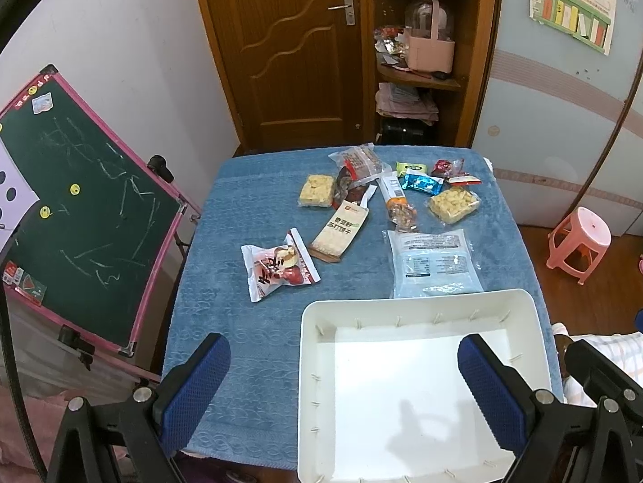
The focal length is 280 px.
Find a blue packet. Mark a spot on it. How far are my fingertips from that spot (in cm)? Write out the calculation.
Where the fingertips would meet: at (340, 331), depth ≈ 13.1 cm
Blue packet: at (431, 185), depth ≈ 52.7 cm
Ahead = object depth − fingertip depth = 52.7 − 13.1 = 39.6 cm
Right of the fingertips ≈ 18.4 cm
Down from the fingertips ≈ -18.3 cm
Distance = √(ahead² + right² + down²) = √(39.6² + 18.4² + (-18.3)²) = 47.3 cm
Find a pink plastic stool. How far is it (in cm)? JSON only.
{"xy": [576, 228], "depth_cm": 94.1}
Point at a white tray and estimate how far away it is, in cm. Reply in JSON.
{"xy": [391, 421], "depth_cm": 32.4}
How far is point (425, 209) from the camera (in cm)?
51.7
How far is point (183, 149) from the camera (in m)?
1.115
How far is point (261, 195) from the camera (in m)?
0.564
